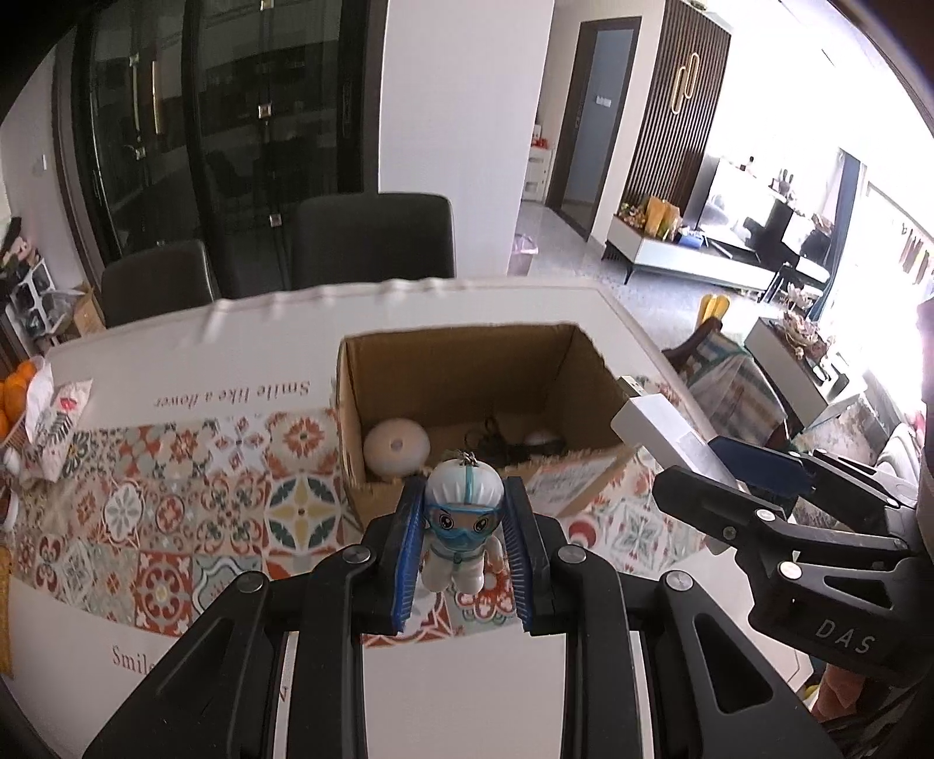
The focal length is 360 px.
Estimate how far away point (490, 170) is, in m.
1.238
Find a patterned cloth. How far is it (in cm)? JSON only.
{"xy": [176, 514], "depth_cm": 30.8}
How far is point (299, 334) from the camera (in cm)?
52.8
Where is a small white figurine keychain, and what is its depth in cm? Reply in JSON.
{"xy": [462, 520], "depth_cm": 10.2}
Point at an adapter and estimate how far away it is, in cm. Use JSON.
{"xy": [660, 430], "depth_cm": 12.3}
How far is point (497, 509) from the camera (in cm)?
10.6
